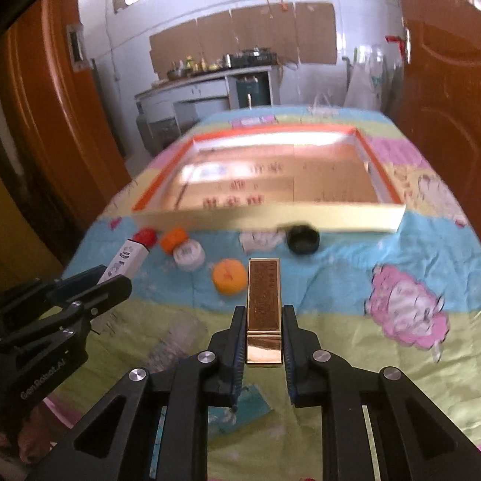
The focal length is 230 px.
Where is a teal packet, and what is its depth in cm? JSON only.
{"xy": [244, 407], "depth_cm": 11.6}
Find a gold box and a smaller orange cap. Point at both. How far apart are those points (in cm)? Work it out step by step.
Gold box: pixel (263, 306), depth ≈ 11.3 cm
Smaller orange cap: pixel (174, 239), depth ≈ 20.7 cm
Difference in the image plane ≈ 9.6 cm
Depth difference = 20.7 − 11.3 = 9.4 cm
Total distance = √(difference in the image plane² + depth difference²) = √(9.6² + 9.4²) = 13.4 cm
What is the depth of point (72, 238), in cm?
25.1
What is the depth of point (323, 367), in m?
0.069
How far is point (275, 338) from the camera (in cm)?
10.3
